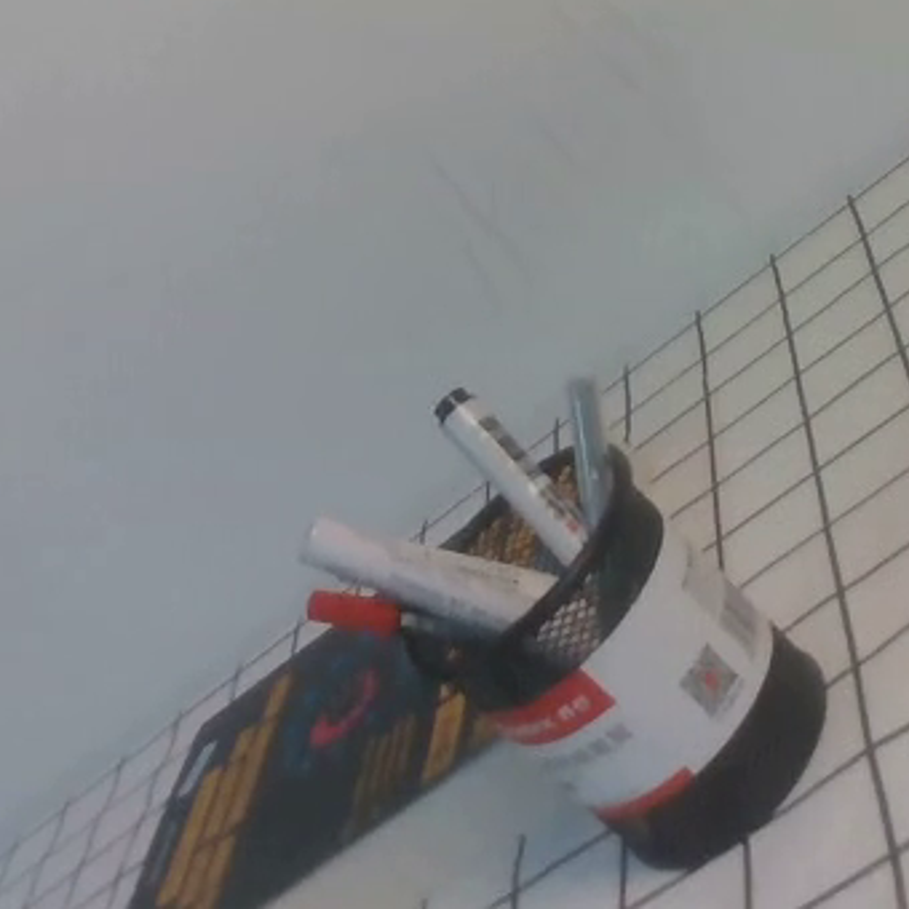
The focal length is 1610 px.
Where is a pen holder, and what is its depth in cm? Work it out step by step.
Pixel: (648, 683)
Edge pixels: (549, 769), (735, 588)
Span in pixels = √((735 − 549)² + (769 − 588)²) = 260 px
Actual span ≈ 7.6 cm
Depth = focal length × actual span ÷ span in pixels = 1610 × 7.6 ÷ 260 = 47.1 cm
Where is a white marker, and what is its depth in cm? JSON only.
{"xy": [474, 429], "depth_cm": 50.2}
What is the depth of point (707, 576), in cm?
48.2
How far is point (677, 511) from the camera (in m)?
0.662
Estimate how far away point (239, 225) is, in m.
0.796
